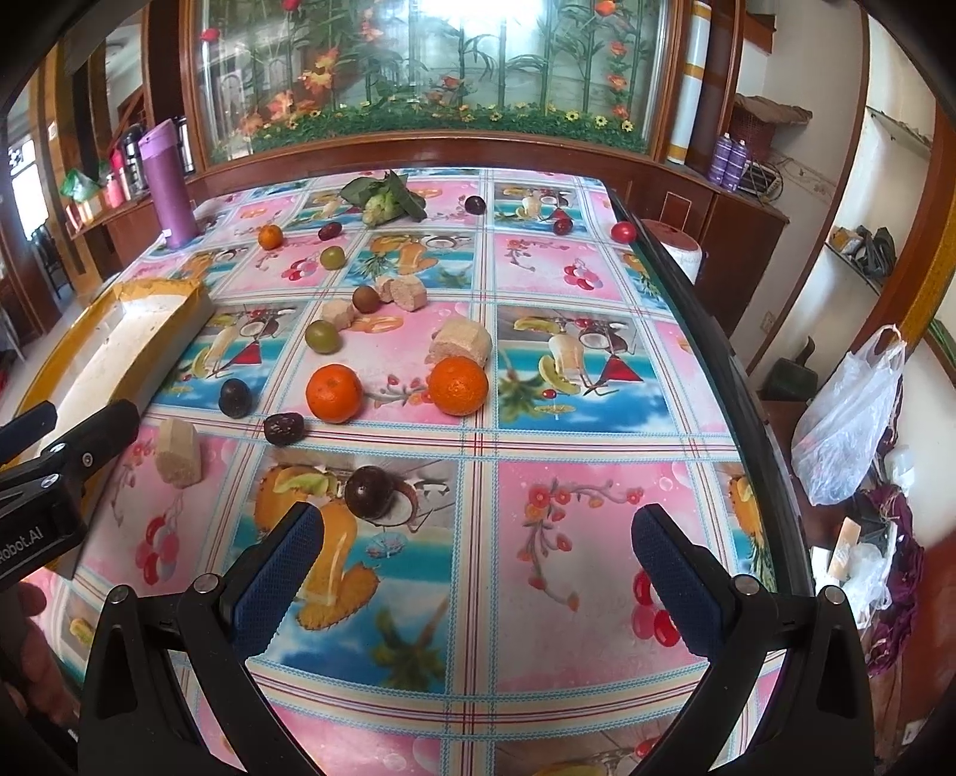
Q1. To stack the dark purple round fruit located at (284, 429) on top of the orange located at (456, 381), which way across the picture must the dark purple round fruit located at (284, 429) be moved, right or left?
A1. right

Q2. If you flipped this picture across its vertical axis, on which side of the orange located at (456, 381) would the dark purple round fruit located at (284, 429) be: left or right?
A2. right

